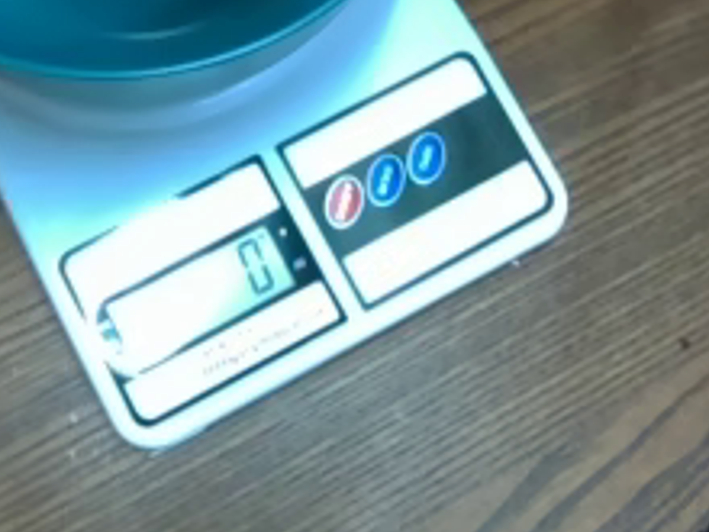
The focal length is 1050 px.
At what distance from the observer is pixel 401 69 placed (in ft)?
1.07

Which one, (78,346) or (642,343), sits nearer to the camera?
(78,346)

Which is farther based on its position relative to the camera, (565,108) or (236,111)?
(565,108)

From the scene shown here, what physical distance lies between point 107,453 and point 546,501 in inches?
5.15

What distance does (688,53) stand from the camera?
1.184ft

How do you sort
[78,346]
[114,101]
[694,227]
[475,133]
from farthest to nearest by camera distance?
[694,227]
[475,133]
[78,346]
[114,101]

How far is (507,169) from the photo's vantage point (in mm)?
327

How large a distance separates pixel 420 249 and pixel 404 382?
0.134 feet

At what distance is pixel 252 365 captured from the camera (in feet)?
1.01

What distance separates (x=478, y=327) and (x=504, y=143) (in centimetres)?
5.7

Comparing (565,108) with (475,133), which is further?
(565,108)

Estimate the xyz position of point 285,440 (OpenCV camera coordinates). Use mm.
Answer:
(-22, 52, 321)

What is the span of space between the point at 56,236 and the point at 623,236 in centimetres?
17.8

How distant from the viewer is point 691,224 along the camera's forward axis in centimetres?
34.9

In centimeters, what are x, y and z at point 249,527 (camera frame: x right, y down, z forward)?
(-3.2, 7.6, 31.5)

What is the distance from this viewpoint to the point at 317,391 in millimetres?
325

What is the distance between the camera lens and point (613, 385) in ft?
1.10

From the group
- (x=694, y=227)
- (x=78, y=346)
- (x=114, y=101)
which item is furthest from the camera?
(x=694, y=227)

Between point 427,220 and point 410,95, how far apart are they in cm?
3.9

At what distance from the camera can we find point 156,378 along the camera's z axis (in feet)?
1.00

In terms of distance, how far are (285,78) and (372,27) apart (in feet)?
0.11

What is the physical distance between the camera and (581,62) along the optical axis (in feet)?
1.17

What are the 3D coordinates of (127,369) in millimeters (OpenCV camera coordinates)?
(-66, 30, 303)
